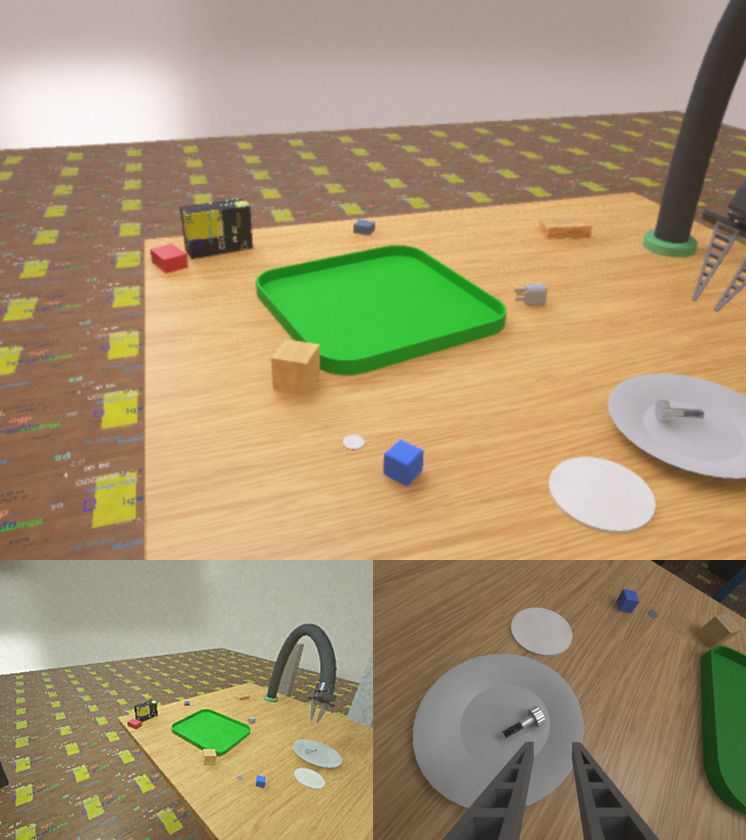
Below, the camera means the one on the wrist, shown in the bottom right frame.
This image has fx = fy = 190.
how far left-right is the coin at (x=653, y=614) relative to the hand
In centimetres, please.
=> right: 20.5 centimetres
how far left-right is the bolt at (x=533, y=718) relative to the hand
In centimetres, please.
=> left: 2.3 centimetres
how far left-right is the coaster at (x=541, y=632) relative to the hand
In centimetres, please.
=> left: 1.8 centimetres
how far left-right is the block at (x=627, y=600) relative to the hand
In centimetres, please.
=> right: 13.7 centimetres
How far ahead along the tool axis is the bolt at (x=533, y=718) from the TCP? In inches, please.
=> about 4.5 inches
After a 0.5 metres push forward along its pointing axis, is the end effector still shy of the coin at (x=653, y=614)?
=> no
